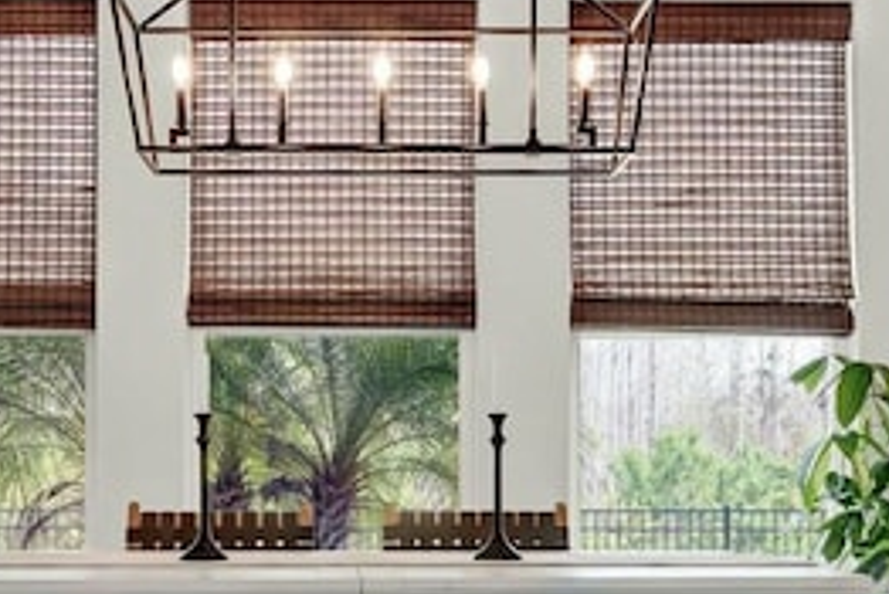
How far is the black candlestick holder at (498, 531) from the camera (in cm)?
404.3
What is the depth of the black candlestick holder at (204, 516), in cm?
401.2
